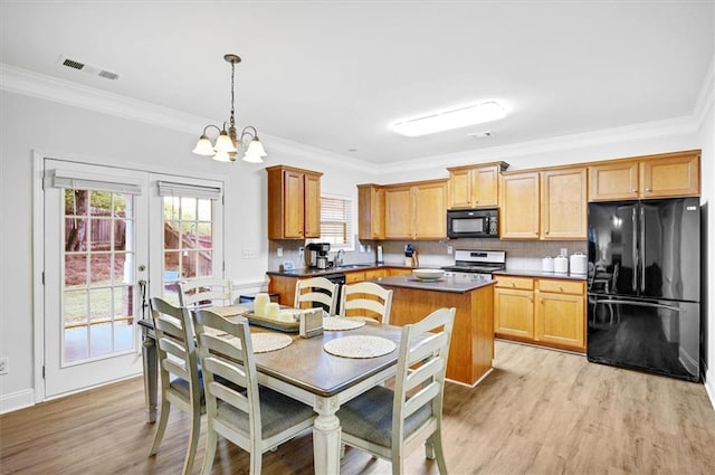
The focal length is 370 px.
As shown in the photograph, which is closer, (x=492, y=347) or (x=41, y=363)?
(x=41, y=363)

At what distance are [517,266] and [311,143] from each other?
10.9 ft

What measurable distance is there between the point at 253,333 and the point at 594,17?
274 centimetres

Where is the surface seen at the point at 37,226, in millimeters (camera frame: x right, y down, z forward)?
(-2563, -89, 2965)

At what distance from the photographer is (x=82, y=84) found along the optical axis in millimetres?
3094

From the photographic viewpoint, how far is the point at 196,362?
1.95m

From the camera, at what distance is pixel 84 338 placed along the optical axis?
3.26 metres

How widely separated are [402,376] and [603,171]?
13.0 ft

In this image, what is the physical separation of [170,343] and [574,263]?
4.42 meters

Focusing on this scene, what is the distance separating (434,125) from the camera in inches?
161

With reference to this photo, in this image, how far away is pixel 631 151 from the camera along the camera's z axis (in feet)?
14.2

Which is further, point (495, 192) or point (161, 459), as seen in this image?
point (495, 192)

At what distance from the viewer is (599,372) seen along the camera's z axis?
362cm

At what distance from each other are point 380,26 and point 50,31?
207cm

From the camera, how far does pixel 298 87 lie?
10.4ft

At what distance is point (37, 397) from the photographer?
117 inches

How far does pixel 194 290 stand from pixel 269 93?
2236 millimetres

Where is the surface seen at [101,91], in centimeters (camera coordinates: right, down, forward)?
(-223, -127, 322)

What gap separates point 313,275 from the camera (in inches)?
176

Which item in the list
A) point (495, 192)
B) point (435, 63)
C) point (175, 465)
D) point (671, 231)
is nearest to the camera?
point (175, 465)

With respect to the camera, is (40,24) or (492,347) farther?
(492,347)

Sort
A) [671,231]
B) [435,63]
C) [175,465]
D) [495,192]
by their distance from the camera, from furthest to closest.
[495,192] > [671,231] > [435,63] > [175,465]

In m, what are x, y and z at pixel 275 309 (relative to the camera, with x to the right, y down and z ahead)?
(-0.52, 0.45, 2.33)
